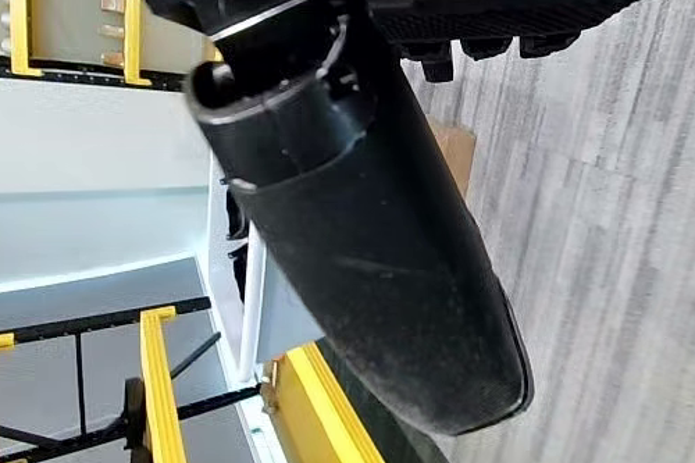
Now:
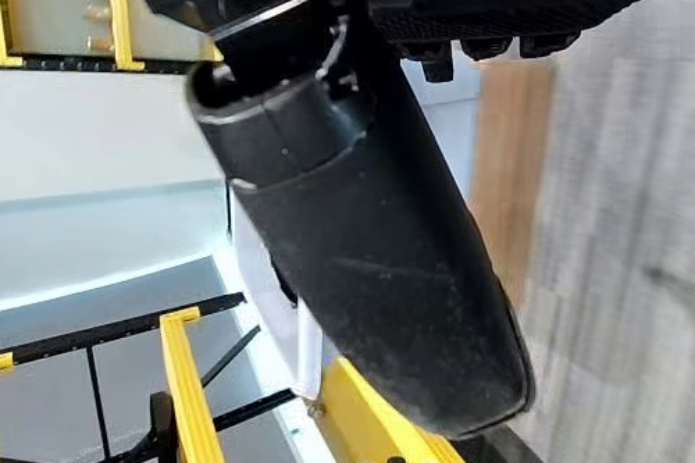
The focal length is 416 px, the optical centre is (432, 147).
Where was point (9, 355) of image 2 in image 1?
[10, 335]
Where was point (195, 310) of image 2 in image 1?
[171, 309]
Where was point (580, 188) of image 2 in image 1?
[490, 239]
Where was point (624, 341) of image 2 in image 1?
hidden
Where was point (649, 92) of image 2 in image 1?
[538, 172]
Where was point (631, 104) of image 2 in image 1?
[526, 179]
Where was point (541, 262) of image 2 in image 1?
hidden
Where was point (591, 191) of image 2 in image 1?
[497, 242]
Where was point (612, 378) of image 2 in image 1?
hidden
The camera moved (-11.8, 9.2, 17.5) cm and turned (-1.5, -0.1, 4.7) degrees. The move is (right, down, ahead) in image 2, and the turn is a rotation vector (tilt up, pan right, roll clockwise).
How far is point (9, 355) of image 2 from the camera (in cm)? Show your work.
Same point in image 1: (10, 335)
Lens distortion: too large to triangulate
Estimated depth ≈ 91.1 cm
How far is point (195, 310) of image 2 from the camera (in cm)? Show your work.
Same point in image 1: (171, 309)
Lens distortion: small
Corrected for the turn = (171, 309) rotated by (1.5, 0.1, -4.7) degrees = (188, 317)
Parallax in x = 188 - 195 = -7 px, too small to triangulate
Estimated depth ≈ 112.3 cm
